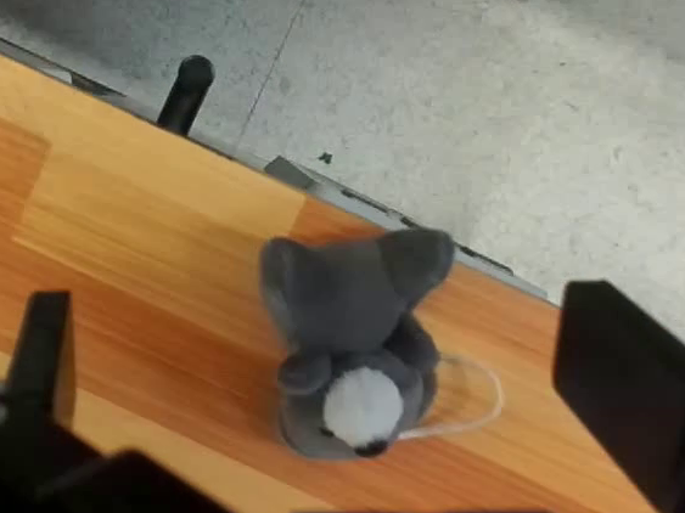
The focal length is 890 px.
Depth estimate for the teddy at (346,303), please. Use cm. 21.5 cm
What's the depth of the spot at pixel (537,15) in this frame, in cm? 84.5 cm
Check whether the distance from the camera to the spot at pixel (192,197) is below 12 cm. No
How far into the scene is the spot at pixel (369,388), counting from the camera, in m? 0.209 m
